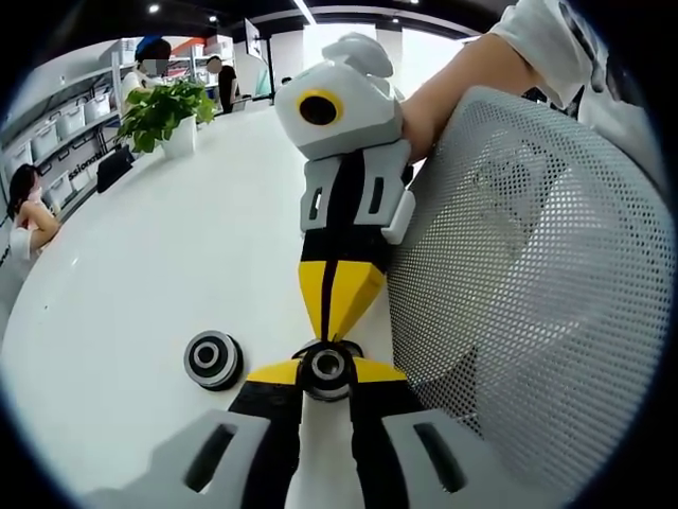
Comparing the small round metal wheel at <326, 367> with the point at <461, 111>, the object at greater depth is the point at <461, 111>.
